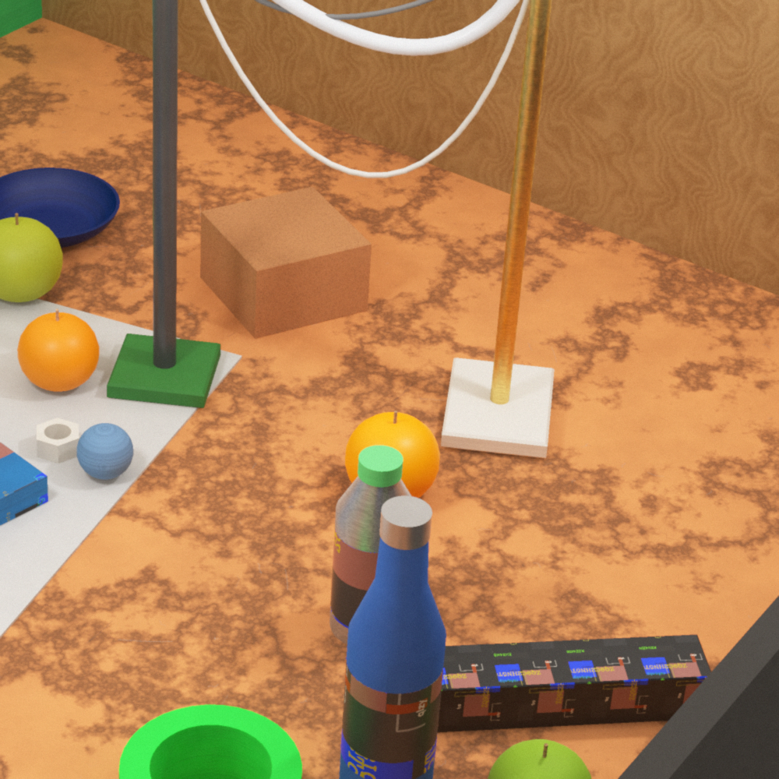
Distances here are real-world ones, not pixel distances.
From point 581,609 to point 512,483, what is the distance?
0.154m

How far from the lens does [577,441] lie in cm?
179.2

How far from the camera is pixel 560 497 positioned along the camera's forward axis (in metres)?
1.729

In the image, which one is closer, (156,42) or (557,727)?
(557,727)

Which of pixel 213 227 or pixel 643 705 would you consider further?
pixel 213 227

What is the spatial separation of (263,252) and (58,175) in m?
0.275

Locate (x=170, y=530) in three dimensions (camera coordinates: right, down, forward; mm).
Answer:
(-162, 105, 1667)

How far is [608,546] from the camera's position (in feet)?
5.519

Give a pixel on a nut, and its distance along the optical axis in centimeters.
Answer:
[57,440], 171.9 centimeters

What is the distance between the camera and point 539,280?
1990 mm

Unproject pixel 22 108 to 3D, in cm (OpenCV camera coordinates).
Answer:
(-35.8, -27.4, 220.0)

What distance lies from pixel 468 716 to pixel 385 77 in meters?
0.822

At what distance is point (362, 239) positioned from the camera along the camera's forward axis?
189.9cm

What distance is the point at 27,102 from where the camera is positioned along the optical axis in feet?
7.254

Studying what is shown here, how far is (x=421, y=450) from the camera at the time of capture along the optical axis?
1.675m

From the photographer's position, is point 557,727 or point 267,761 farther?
point 557,727

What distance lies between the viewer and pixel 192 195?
81.82 inches

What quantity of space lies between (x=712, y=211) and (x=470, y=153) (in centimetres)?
25.3
